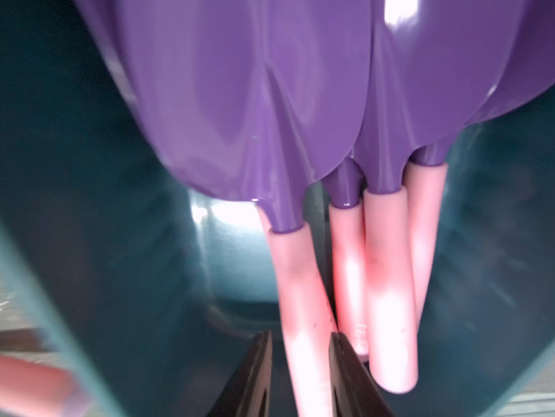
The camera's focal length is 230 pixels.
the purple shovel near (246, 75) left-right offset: 17 mm to the left
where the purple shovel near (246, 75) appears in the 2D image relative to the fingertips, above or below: above
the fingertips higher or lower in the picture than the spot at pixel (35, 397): higher
